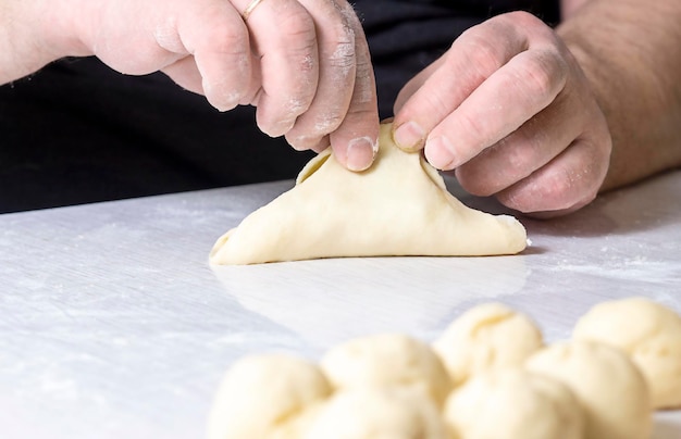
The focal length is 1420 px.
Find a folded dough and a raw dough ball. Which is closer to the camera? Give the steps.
Folded dough: pixel (367, 215), depth: about 78.3 cm
Raw dough ball: pixel (387, 365), depth: about 52.9 cm
Compare the depths: 52.9 < 78.3
Answer: raw dough ball
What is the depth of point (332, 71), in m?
0.755
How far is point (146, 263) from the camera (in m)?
0.776
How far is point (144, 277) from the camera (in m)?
0.750
